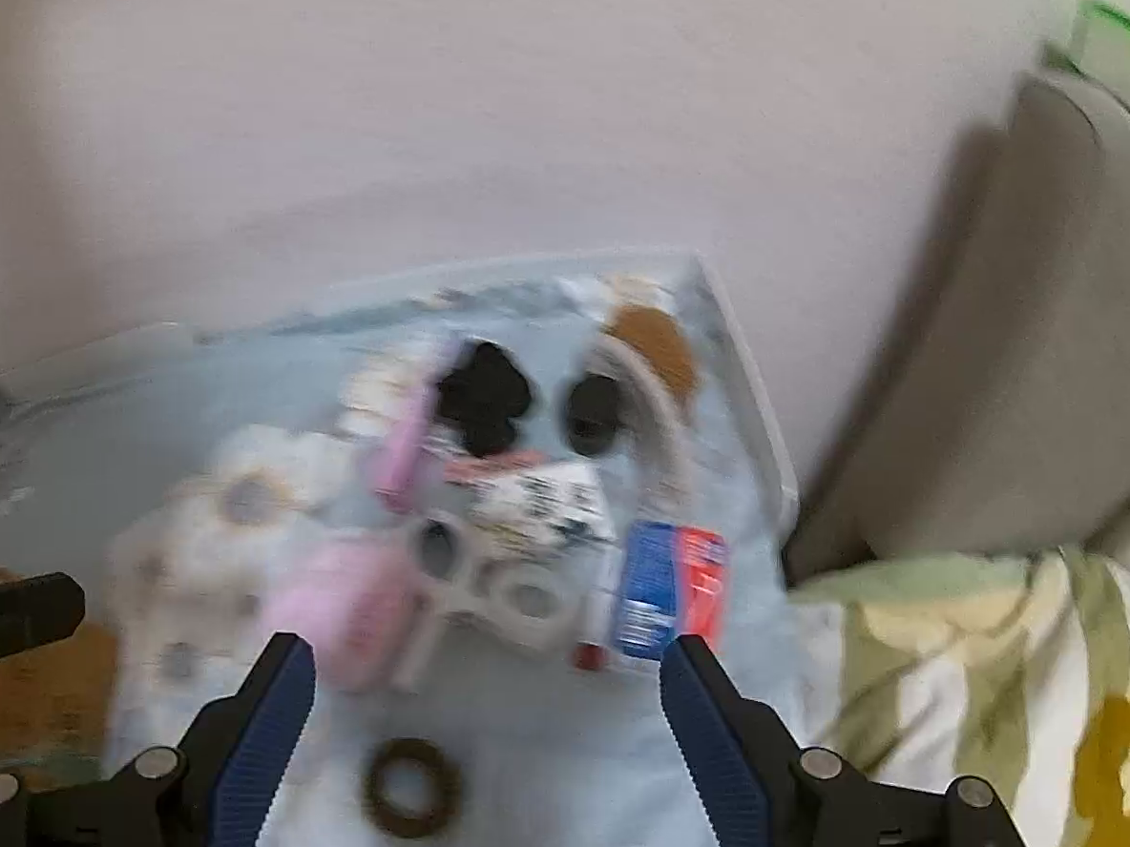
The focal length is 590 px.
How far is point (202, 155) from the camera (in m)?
0.282
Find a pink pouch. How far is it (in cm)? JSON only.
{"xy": [345, 611], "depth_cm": 26.2}
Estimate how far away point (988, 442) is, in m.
0.279
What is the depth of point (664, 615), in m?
0.238
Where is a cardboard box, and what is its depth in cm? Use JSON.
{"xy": [35, 683], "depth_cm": 21.2}
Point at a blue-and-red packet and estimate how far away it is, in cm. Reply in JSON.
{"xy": [670, 597], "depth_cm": 24.0}
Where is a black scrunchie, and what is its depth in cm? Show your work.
Pixel: (484, 402)
Edges: (457, 439), (514, 360)
Apparent span = √((514 − 457)² + (439 − 360)²) = 97 px
True span ≈ 5.3 cm
Distance from the camera = focal length × true span ÷ apparent span = 590 × 5.3 ÷ 97 = 32.2 cm
